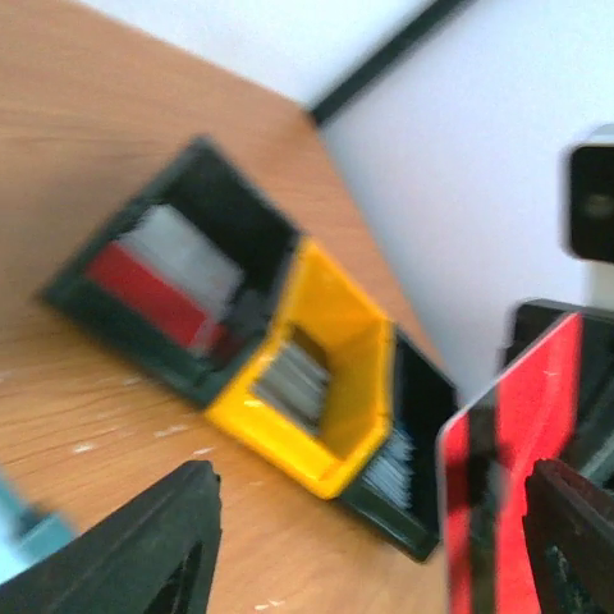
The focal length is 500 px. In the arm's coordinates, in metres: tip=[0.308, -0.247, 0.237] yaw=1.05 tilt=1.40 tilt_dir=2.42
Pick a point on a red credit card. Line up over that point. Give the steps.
Red credit card: pixel (518, 422)
Spot straight below the gripper: (370, 491)
Offset right in the picture ~ 0.014 m
Offset up in the picture ~ 0.010 m
Picture right, in the arm's axes = (cos(yaw), sin(yaw)) = (cos(1.05), sin(1.05)) = (0.498, 0.867)
Picture up, in the arm's axes = (-sin(yaw), cos(yaw)) = (-0.867, 0.498)
Move = offset right * picture right + offset up * picture up = 0.014 * (0.498, 0.867) + 0.010 * (-0.867, 0.498) = (-0.002, 0.017) m
Goal = tip + move = (0.308, -0.247) + (-0.002, 0.017) = (0.306, -0.230) m
Distance to move = sqrt((-0.002)**2 + 0.017**2) = 0.017 m
Lined up to begin with (within 0.02 m)? 0.017 < 0.02, so yes
